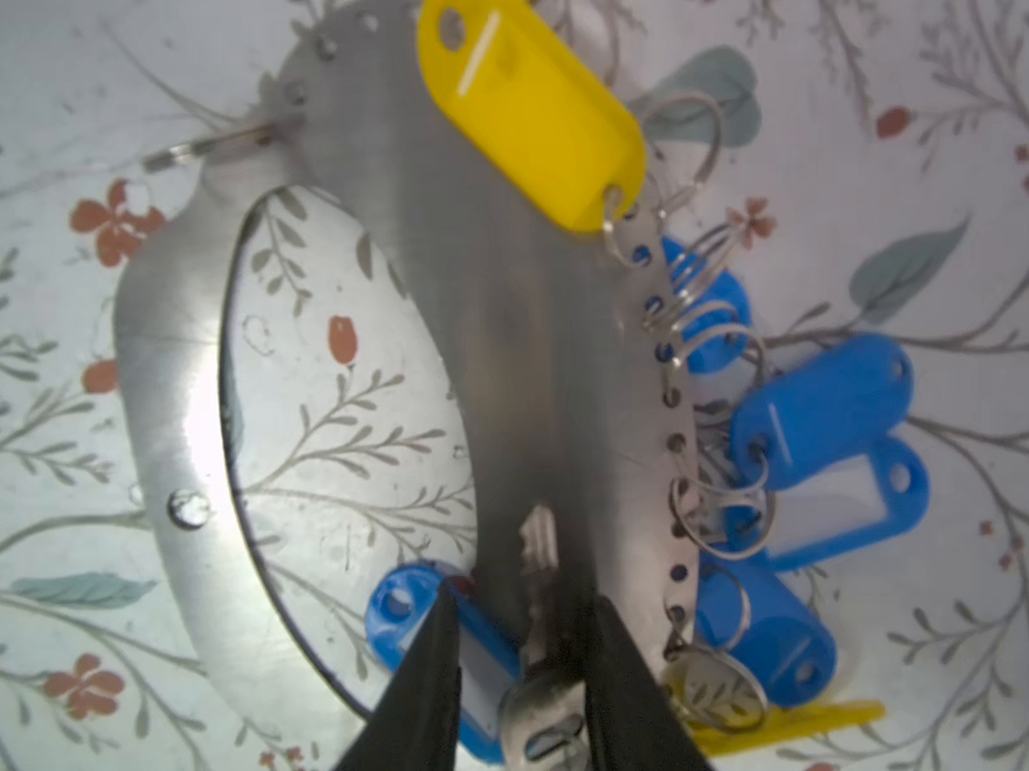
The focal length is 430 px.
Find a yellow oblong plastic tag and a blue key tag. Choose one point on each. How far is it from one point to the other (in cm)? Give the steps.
Yellow oblong plastic tag: at (510, 84), depth ≈ 7.8 cm
Blue key tag: at (819, 413), depth ≈ 9.4 cm
Difference across the image ≈ 8.8 cm
Depth difference = 9.4 - 7.8 = 1.6 cm
Total distance = √(difference across the image² + depth difference²) = √(8.8² + 1.6²) = 8.9 cm
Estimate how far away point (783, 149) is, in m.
0.10
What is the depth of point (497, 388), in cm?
9.5
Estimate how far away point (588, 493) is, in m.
0.10
